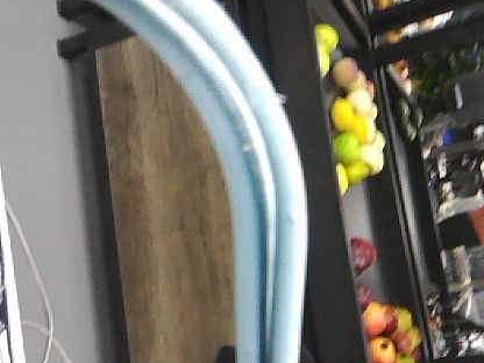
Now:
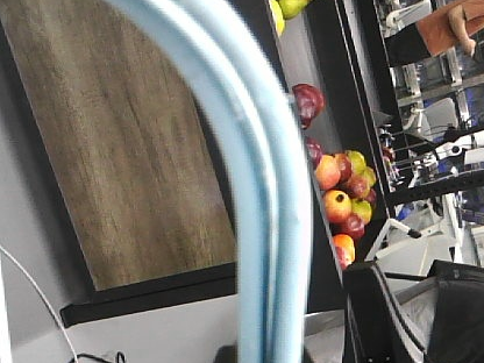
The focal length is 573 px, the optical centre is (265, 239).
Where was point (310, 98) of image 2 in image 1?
[363, 250]
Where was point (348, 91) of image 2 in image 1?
[399, 254]
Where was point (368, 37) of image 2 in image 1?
[421, 217]
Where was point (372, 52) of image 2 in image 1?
[424, 229]
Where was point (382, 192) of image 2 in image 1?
[426, 354]
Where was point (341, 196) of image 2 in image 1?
[385, 344]
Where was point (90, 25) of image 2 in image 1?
[181, 167]
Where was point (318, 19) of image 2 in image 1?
[376, 189]
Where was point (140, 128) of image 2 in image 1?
[207, 256]
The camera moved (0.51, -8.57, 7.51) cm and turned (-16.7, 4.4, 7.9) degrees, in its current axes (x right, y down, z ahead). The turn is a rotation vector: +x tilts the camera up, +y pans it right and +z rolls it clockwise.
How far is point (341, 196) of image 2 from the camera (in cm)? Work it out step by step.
Same point in image 1: (385, 344)
Lens distortion: small
Corrected for the turn = (385, 344) rotated by (16.7, -4.4, -7.9) degrees = (340, 162)
Shift in y = 162 − 196 = -34 px
Pixels from centre = 162 − 239 = -77 px
Depth = (focal length × move down − pixels from centre × move ahead) ÷ shift = (573 × (-8.57) − (-77) × 7.51) ÷ (-34) = (-4910.61 − (-578.27)) ÷ (-34) = -4332.34 ÷ (-34) = 127.4 cm
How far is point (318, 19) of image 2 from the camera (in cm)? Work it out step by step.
Same point in image 1: (376, 189)
Lens distortion: small
Corrected for the turn = (376, 189) rotated by (16.7, -4.4, -7.9) degrees = (317, 0)
Shift in y = 0 − 19 = -19 px
Pixels from centre = 0 − 239 = -239 px
Depth = (focal length × move down − pixels from centre × move ahead) ÷ shift = (573 × (-8.57) − (-239) × 7.51) ÷ (-19) = (-4910.61 − (-1794.89)) ÷ (-19) = -3115.72 ÷ (-19) = 164.0 cm
